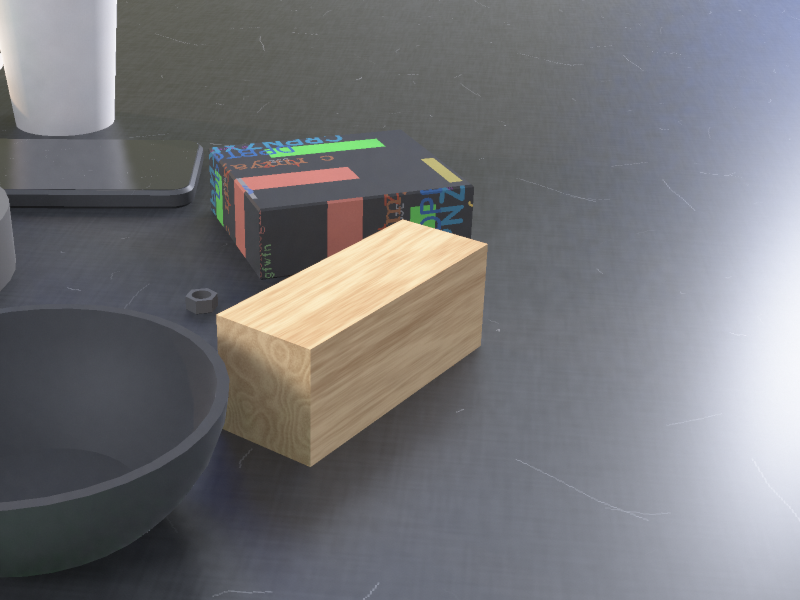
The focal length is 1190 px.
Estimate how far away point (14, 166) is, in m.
0.511
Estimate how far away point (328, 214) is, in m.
0.434
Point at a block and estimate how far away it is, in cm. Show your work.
Location: (350, 338)
Endpoints: (318, 263), (392, 408)
Size in the image = sqrt((392 - 318)**2 + (408 - 263)**2) = 163 px
Actual size ~ 4.9 cm
Depth = focal length * actual size / size in the image = 1190 * 4.9 / 163 = 35.8 cm
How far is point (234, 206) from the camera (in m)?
0.455
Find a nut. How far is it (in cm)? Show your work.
Location: (201, 301)
Endpoints: (186, 301), (217, 301)
Size in the image = 217 - 186 = 31 px
Actual size ~ 1.1 cm
Depth = focal length * actual size / size in the image = 1190 * 1.1 / 31 = 42.2 cm
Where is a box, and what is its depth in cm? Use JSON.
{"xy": [330, 195], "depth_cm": 43.7}
